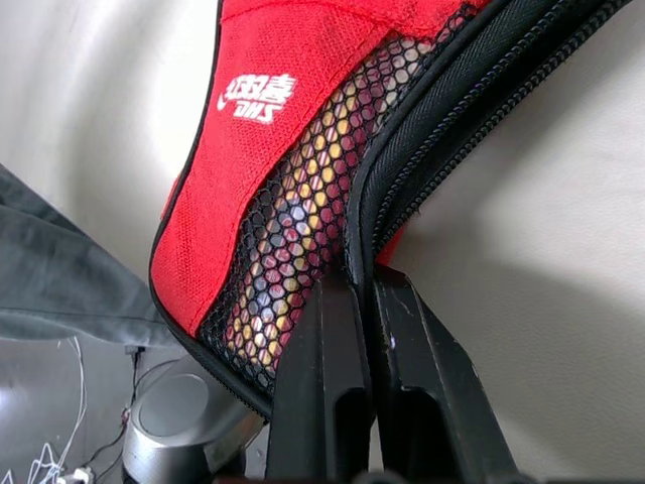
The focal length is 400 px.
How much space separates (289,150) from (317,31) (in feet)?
0.11

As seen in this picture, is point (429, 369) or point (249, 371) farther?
point (249, 371)

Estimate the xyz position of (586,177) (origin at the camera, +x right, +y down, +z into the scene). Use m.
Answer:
(0.062, -0.015, 0.092)

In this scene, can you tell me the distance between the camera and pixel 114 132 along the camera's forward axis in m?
0.25

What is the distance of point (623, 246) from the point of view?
0.09m

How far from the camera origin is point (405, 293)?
7.6 centimetres

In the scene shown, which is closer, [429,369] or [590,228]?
[429,369]

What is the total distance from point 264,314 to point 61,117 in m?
0.30

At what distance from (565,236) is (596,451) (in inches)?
1.90

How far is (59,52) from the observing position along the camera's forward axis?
0.32 m

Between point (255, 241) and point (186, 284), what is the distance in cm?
3.3

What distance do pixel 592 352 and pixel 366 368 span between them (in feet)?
0.20

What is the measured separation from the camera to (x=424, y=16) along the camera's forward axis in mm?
89

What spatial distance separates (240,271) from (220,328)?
0.057 feet

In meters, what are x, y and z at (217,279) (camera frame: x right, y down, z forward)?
(-0.028, 0.010, 0.112)

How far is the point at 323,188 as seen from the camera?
0.310 feet

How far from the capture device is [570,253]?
0.09 m

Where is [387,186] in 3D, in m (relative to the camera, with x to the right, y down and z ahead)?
(0.015, -0.012, 0.087)

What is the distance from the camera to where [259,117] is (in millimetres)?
109

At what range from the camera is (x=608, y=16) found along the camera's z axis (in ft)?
0.27
